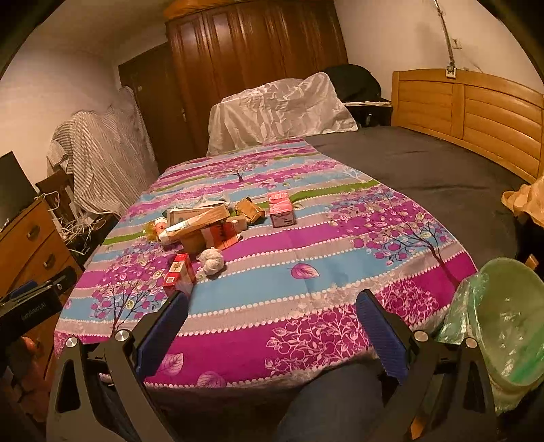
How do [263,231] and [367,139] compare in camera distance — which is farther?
[367,139]

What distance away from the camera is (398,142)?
3.281 ft

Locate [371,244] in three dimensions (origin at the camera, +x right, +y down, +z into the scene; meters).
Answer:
(0.202, 0.026, 0.391)

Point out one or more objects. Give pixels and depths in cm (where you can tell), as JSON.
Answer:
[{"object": "pink carton", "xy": [281, 208], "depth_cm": 50.5}, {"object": "green bag", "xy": [507, 323]}, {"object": "red box", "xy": [179, 274], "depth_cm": 31.3}, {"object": "grey sheet", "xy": [425, 163], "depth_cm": 70.7}, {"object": "wooden headboard", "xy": [466, 109]}, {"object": "crumpled white tissue ball", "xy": [211, 260], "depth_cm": 37.6}]

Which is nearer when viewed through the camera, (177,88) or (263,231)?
(263,231)

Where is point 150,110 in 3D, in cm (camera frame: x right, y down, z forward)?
(-158.4, -158.4, 204.0)

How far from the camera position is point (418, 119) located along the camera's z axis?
1.142 metres

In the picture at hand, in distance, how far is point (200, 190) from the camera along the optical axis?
2.687 ft

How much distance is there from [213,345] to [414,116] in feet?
6.073

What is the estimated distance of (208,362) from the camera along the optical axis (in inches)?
9.36

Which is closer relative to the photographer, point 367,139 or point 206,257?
point 206,257

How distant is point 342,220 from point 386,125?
5.346 feet

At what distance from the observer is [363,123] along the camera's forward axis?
1491 millimetres

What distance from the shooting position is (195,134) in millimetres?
2098

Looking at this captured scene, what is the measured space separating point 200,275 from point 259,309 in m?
0.151

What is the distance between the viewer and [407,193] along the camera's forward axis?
0.531 m

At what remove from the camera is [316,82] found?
5.102 feet

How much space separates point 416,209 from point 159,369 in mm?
649
